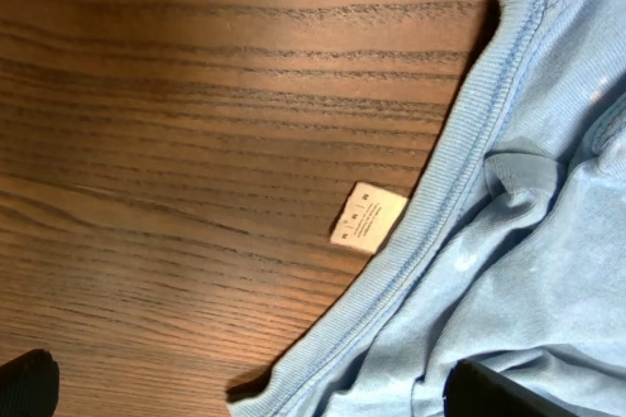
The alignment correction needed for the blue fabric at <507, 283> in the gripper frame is 10.3 cm right and 2.0 cm down.
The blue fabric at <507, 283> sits 12.5 cm from the gripper's fingertips.
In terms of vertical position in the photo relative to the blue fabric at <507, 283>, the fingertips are further down.
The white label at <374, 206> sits 9.2 cm from the gripper's fingertips.
